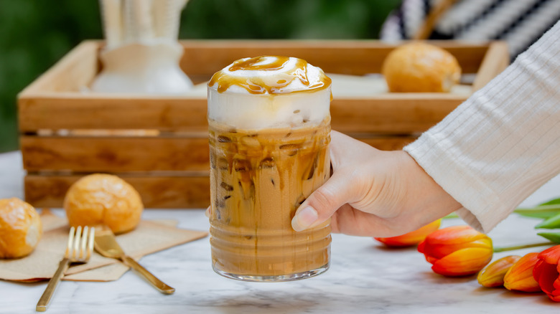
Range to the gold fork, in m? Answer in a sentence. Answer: In this image, the depth of the gold fork is roughly 0.76 m.
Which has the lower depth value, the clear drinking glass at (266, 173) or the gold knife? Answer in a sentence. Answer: Looking at the clear drinking glass at (266, 173) and the gold knife, the camera sits closer to the clear drinking glass.
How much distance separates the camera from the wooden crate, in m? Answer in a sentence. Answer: The estimated depth of the wooden crate from the camera is 0.91 m.
